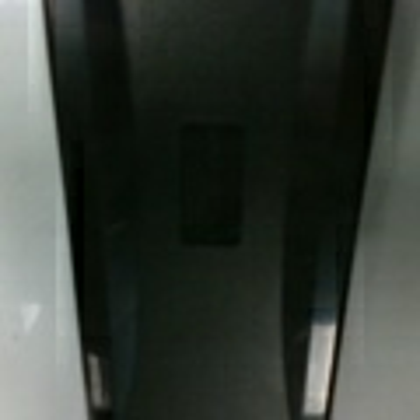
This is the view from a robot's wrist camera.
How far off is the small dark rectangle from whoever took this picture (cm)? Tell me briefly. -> Somewhere near 8.1 cm.
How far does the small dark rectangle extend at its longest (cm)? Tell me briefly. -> Maybe 2.0 cm.
